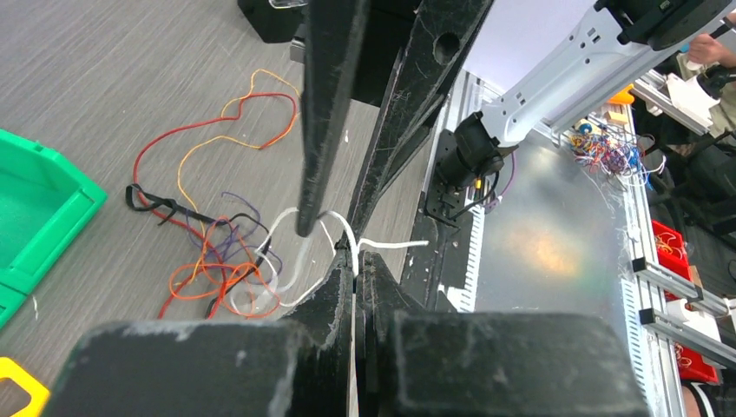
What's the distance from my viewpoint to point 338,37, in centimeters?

Roughly 12.1 cm.

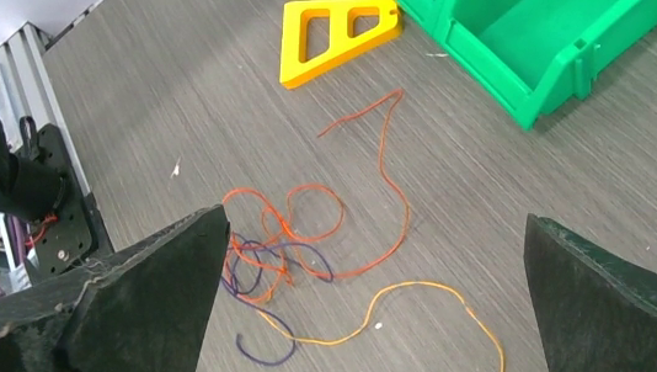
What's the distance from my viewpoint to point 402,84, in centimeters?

Roughly 48.0 cm.

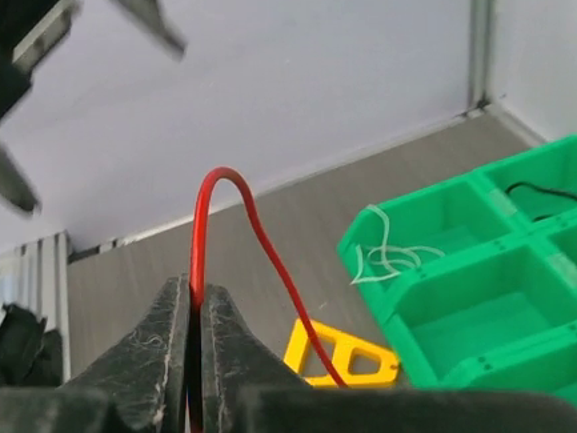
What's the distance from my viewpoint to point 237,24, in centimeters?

Roughly 80.7 cm.

